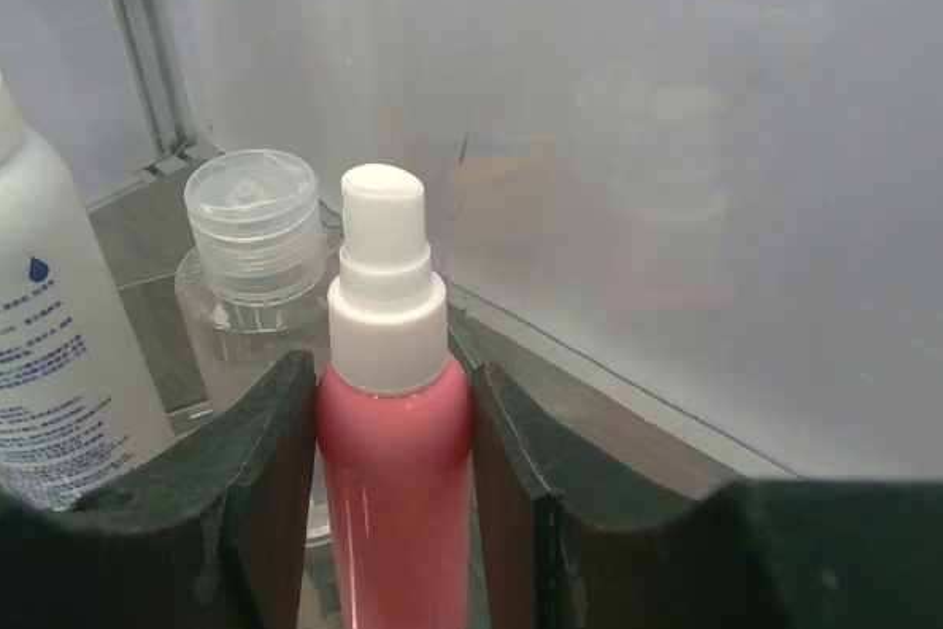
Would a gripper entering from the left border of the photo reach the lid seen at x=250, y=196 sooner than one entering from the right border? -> yes
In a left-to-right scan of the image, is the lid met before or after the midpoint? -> before
